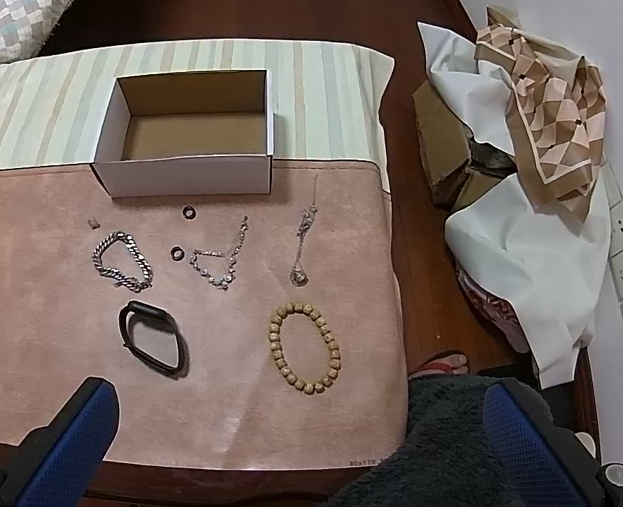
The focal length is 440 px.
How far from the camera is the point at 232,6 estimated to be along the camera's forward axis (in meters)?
1.24

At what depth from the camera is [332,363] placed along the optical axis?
39.7 centimetres

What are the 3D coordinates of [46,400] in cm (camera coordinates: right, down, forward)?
(-26.0, 14.4, 35.2)

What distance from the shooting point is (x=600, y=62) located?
2.253ft

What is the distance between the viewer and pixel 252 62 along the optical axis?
0.54 metres

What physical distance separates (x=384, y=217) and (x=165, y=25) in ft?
3.67

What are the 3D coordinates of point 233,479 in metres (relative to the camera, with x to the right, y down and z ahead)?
(-0.070, 0.203, 0.349)

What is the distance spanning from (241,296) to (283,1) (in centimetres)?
122.1

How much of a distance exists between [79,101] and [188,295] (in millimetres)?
319

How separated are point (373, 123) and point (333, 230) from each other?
0.17 metres

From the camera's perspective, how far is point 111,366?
37.5 centimetres

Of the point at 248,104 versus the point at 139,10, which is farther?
the point at 139,10

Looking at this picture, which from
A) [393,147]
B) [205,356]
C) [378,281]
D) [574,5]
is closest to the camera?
[205,356]

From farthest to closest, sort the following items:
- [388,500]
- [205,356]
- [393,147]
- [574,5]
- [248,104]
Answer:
1. [393,147]
2. [574,5]
3. [248,104]
4. [205,356]
5. [388,500]

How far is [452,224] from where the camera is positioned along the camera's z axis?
871mm

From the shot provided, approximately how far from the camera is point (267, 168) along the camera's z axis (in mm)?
416

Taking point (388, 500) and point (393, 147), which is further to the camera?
point (393, 147)

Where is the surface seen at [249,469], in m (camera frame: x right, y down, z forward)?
(-0.055, 0.193, 0.354)

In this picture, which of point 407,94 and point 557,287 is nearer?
point 557,287

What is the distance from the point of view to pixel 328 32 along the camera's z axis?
1.22m

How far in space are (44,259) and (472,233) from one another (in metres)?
0.75

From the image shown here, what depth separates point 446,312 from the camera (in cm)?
89.6

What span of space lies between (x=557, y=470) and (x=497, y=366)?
2.901 feet
